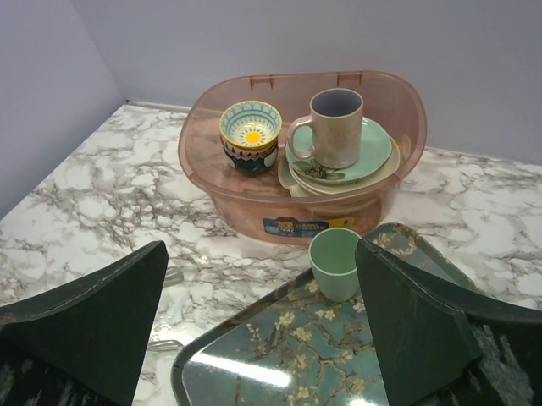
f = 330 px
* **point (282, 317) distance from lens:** 0.511 m
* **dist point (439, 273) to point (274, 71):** 0.528 m
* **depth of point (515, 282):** 0.502 m
